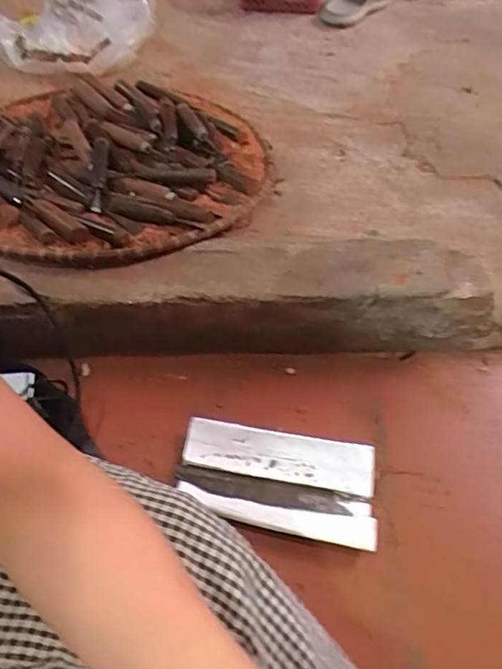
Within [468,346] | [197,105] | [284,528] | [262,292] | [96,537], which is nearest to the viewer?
[96,537]

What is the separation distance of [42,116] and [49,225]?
0.312 metres

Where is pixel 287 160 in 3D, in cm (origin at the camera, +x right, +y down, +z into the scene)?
(6.0, -28.7, 92.1)

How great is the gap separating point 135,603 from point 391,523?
1.221 feet

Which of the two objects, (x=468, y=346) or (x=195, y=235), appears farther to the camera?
(x=468, y=346)

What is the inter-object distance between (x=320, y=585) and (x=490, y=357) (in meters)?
0.394

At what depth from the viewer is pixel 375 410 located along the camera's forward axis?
693 mm

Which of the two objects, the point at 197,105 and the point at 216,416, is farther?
the point at 197,105

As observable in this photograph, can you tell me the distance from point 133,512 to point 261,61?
1.105 meters

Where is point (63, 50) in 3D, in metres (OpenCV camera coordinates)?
(-0.339, -0.512, 0.998)

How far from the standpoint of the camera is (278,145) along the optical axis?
928 millimetres

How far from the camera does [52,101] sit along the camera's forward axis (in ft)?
3.009

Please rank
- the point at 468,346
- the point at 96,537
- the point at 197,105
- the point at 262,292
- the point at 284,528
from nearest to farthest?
the point at 96,537 → the point at 284,528 → the point at 262,292 → the point at 468,346 → the point at 197,105

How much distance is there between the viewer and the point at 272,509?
587 mm

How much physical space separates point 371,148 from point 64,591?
0.846m

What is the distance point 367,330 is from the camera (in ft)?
2.336

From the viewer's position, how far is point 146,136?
81.4 cm

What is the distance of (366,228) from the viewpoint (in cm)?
82.9

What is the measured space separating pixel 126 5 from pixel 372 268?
0.718 metres

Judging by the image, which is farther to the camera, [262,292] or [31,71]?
[31,71]

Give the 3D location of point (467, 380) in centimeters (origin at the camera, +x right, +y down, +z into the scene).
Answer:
(27.8, 6.0, 72.9)

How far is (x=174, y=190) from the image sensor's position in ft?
2.475

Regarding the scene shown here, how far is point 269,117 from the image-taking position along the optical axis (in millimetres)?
1005
